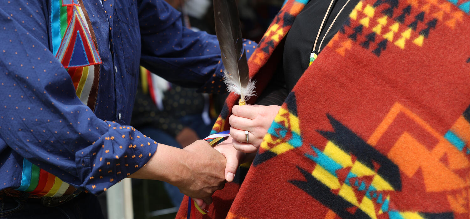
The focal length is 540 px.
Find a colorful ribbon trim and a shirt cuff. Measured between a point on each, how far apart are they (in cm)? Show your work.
Colorful ribbon trim: at (41, 181), depth ≈ 93.1 cm
Shirt cuff: at (112, 157), depth ≈ 85.4 cm
Gap across the image ≈ 15.0 cm
Depth gap = 93.1 − 85.4 = 7.7 cm
Total distance = √(gap across the image² + depth gap²) = √(15.0² + 7.7²) = 16.9 cm
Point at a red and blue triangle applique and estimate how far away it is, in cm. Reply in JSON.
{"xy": [77, 45], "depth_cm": 90.7}
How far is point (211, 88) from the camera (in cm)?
131.9
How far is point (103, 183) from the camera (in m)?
0.872
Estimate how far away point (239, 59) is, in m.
0.976
